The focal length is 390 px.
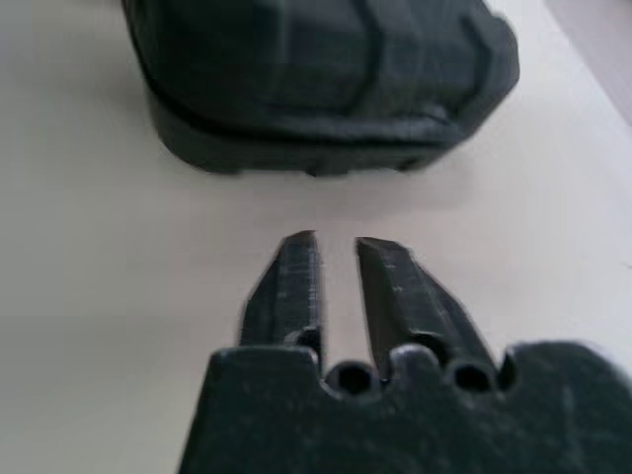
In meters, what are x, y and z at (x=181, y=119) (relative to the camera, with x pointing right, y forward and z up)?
(-0.040, 0.121, 0.035)

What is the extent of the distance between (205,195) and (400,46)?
83 millimetres

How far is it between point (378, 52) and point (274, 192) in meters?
0.06

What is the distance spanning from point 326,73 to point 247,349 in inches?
3.40

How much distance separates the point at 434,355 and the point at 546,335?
12.9cm

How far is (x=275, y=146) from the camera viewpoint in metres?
0.13

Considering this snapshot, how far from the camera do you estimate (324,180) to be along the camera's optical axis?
0.536 ft

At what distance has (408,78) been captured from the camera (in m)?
0.13

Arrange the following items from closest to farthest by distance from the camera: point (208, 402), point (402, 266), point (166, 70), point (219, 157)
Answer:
point (208, 402) → point (402, 266) → point (166, 70) → point (219, 157)

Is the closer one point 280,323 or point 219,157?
point 280,323

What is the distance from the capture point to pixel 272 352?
0.06 metres

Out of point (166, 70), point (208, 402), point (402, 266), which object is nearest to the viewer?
point (208, 402)

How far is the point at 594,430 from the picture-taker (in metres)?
0.05

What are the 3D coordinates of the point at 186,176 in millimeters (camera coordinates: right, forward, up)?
(-46, 144, 21)

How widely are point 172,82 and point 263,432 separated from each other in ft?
0.32

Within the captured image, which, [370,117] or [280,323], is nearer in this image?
[280,323]

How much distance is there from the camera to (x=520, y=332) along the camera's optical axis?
16.2 centimetres

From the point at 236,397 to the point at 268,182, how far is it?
4.35 inches

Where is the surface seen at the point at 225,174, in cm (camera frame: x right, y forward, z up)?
(-3.3, 15.0, 2.2)

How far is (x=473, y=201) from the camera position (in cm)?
18.4

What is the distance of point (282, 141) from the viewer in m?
0.13

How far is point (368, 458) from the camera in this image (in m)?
0.04

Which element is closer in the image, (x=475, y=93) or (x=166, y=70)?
(x=166, y=70)
